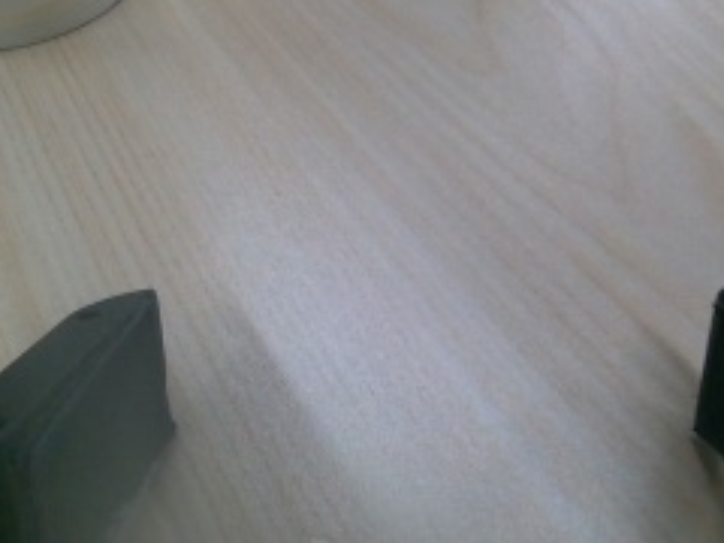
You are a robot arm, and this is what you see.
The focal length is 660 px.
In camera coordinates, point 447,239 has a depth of 0.12 metres.
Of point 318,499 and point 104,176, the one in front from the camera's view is point 318,499.
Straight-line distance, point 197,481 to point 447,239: 0.06 metres.
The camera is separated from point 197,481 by 0.10 metres.
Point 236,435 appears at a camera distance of 0.10 metres.
